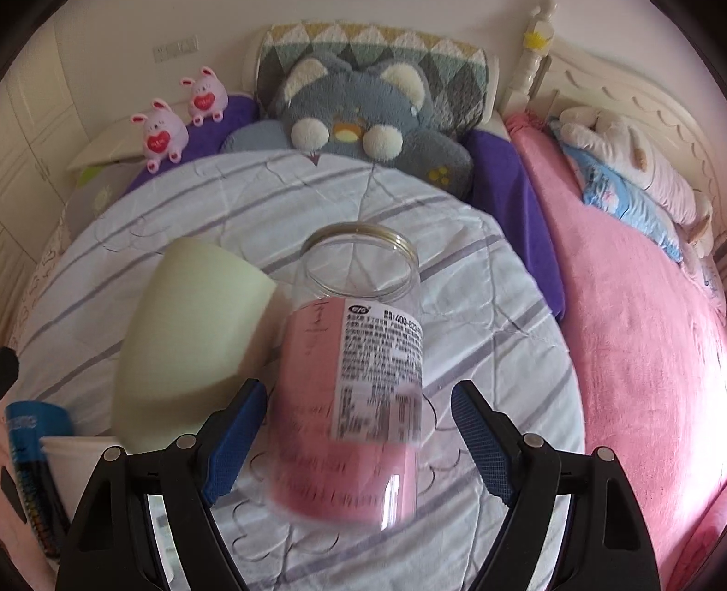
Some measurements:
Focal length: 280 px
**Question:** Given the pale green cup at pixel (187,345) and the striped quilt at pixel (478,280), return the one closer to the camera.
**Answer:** the pale green cup

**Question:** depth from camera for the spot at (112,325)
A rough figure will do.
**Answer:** 15 cm

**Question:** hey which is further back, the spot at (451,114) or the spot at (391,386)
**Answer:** the spot at (451,114)

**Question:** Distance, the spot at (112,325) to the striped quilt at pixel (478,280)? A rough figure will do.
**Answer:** 28 cm

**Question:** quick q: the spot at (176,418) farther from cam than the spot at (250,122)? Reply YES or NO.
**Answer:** NO

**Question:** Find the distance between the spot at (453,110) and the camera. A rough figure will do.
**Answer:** 62 cm

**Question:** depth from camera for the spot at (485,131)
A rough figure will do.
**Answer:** 62 cm

